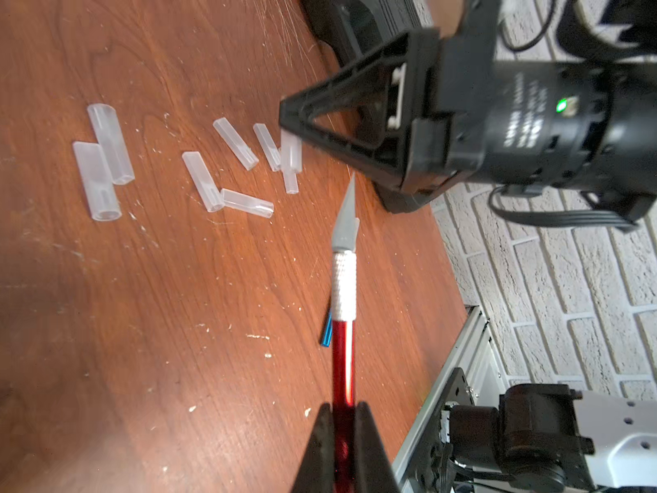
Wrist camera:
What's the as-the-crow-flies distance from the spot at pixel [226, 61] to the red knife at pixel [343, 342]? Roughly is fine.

27 centimetres

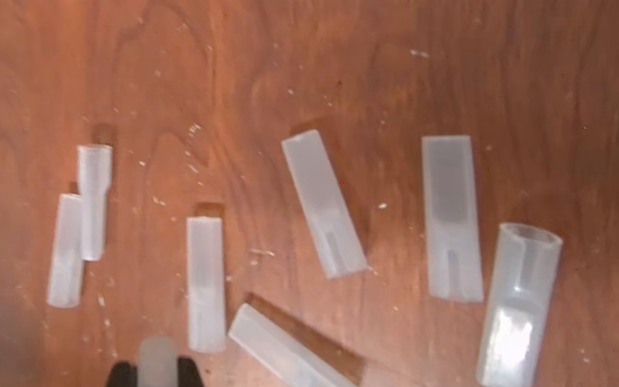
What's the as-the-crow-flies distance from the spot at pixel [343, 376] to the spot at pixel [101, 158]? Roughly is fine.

11 centimetres

